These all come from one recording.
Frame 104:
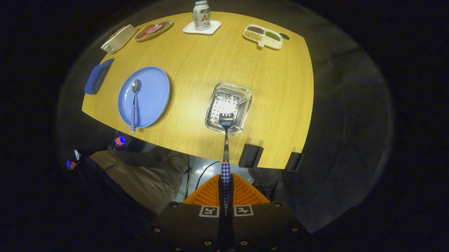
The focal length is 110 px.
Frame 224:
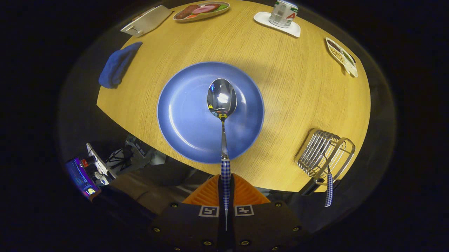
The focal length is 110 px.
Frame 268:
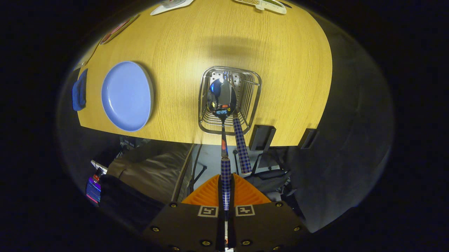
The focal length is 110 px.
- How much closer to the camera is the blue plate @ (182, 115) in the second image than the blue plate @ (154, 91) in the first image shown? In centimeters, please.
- 5.5 cm
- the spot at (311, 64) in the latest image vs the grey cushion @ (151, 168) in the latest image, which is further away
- The grey cushion @ (151, 168) in the latest image
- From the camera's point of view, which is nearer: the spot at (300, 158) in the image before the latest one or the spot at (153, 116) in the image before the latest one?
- The spot at (300, 158) in the image before the latest one
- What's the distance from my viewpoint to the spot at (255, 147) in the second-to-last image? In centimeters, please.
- 23.5 cm
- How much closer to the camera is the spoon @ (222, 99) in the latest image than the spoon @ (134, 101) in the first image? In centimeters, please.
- 9.3 cm
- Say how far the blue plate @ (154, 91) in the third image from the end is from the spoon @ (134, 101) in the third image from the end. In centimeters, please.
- 7.8 cm
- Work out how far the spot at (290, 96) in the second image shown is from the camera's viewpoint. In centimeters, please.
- 20.3 cm
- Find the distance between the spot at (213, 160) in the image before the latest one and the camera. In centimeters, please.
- 21.9 cm
